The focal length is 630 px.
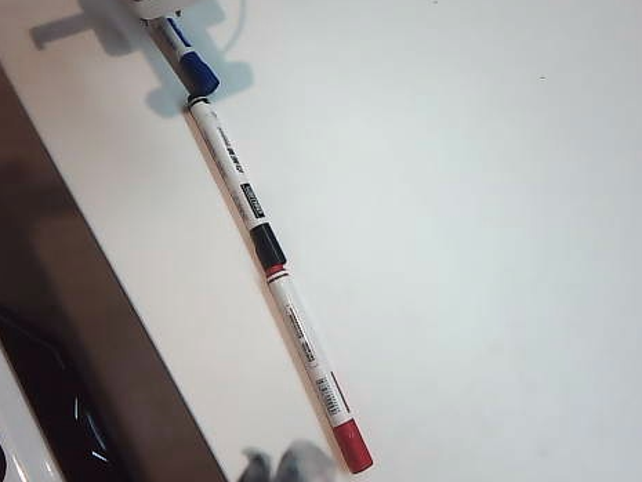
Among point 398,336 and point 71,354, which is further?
point 71,354

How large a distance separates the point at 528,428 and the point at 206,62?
1.189 feet

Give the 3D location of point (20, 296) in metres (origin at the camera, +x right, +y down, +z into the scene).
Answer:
(-0.546, 0.099, 1.163)

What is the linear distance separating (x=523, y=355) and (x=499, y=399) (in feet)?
0.130

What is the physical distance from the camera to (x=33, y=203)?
1.213 meters

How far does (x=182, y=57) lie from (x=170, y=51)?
0.053 ft

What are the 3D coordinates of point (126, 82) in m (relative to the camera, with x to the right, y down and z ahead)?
(-0.145, -0.119, 0.469)

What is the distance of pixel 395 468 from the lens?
0.423 meters

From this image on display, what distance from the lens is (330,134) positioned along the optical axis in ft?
1.616

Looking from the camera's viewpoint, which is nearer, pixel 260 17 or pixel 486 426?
pixel 486 426

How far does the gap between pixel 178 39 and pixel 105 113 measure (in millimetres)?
80

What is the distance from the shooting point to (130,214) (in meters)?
0.439

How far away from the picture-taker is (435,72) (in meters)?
0.533

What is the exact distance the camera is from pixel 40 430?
15.74 inches

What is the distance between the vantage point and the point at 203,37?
495 millimetres

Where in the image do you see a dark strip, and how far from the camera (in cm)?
(39, 260), 118.6 cm

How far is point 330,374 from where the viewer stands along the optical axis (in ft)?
1.384
